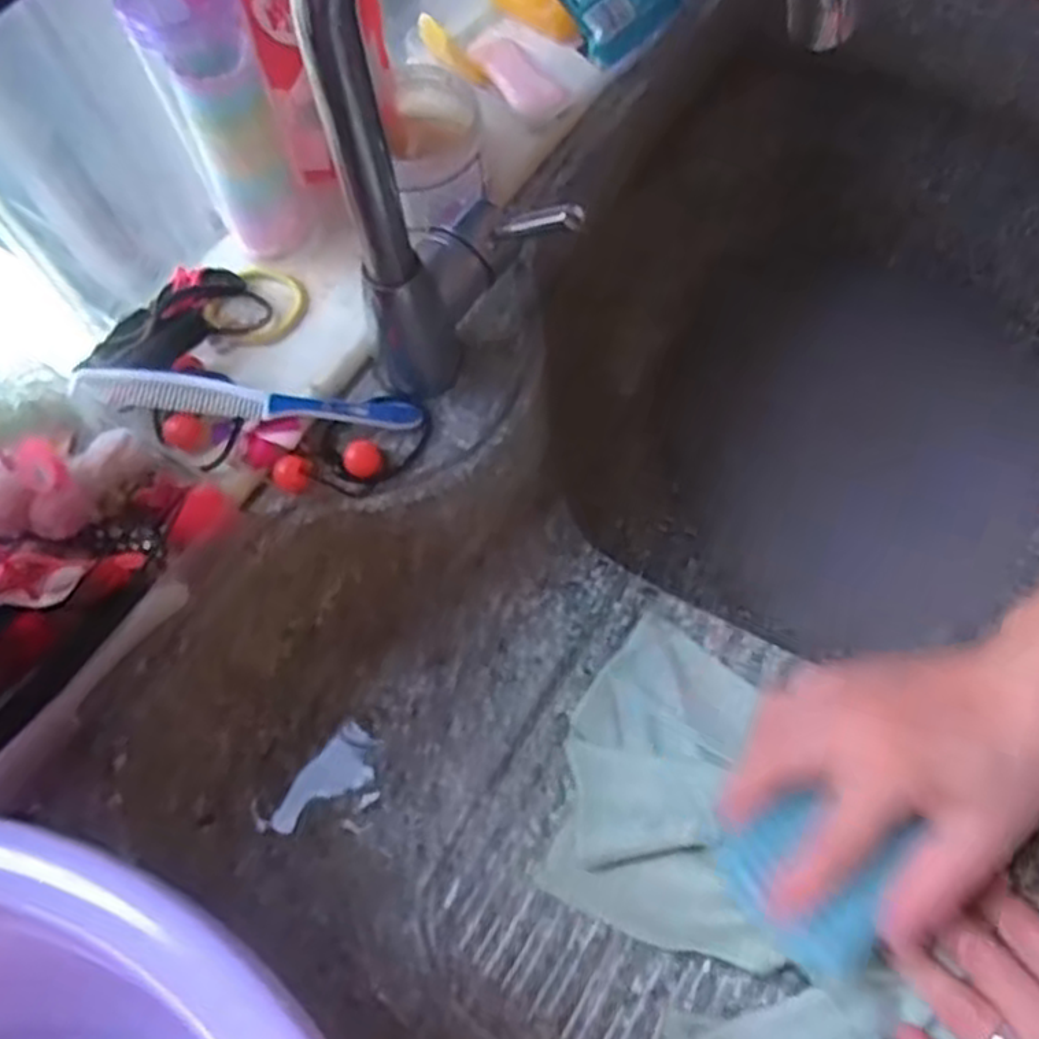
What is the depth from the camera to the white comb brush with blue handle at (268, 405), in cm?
52.0
